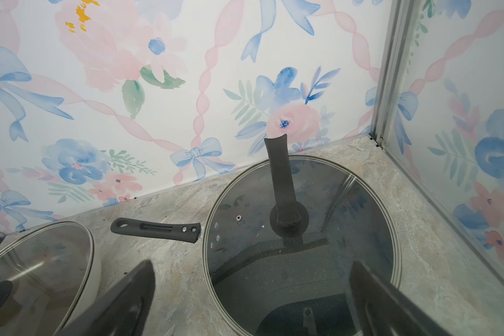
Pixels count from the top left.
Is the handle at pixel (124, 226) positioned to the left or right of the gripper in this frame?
left
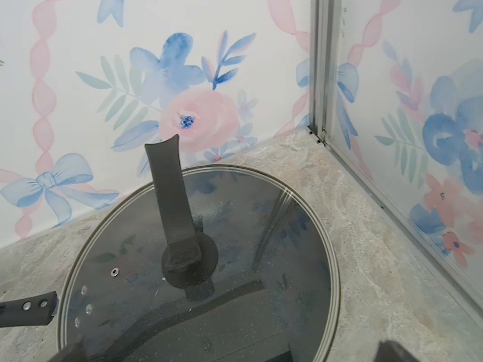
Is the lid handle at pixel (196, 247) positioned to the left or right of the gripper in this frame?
left
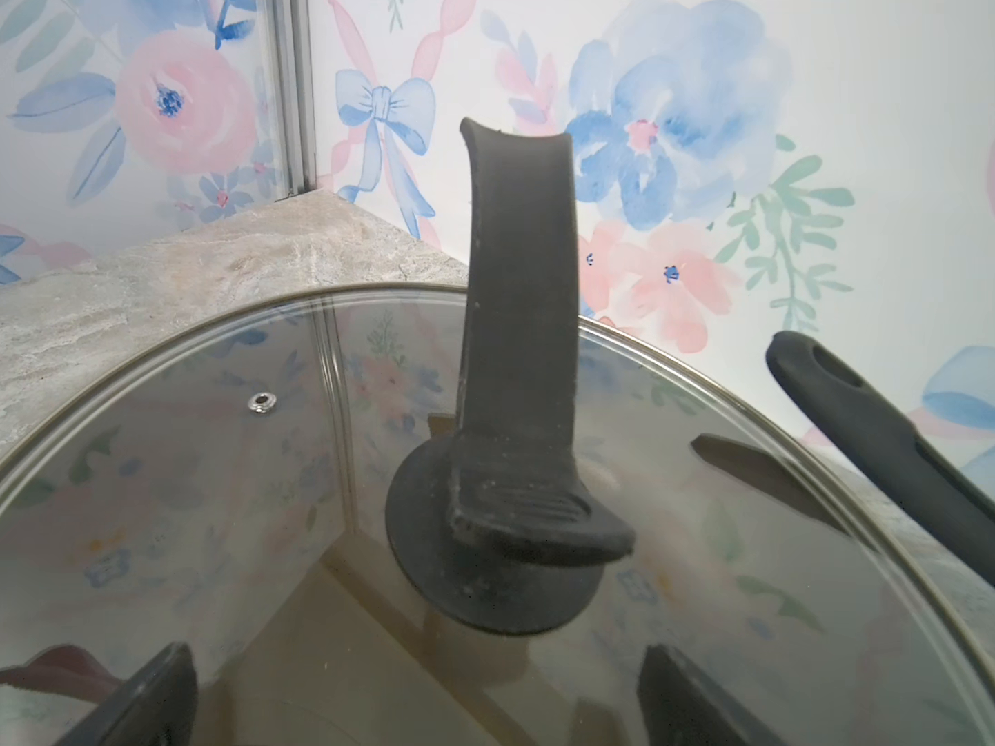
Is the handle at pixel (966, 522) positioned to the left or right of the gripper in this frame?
right
